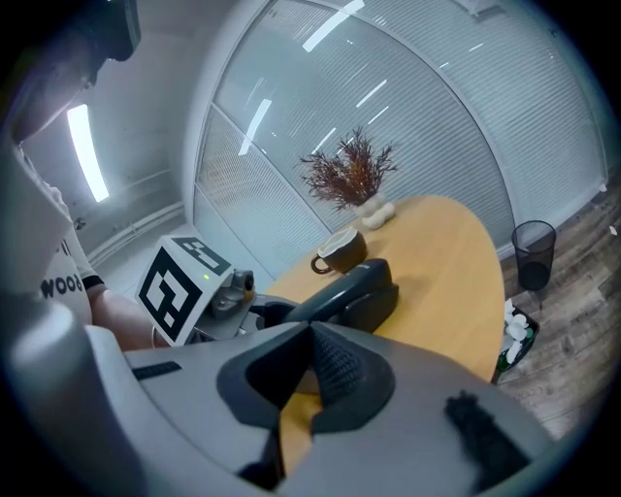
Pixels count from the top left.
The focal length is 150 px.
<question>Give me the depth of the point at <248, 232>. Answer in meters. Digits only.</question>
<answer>1.47</answer>
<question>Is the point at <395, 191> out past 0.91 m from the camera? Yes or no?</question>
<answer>No</answer>
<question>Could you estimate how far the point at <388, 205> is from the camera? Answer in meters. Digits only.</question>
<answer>0.36</answer>
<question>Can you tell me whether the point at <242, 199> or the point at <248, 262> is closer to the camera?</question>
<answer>point at <242, 199></answer>
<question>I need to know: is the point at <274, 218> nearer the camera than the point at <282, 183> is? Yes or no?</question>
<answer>No</answer>
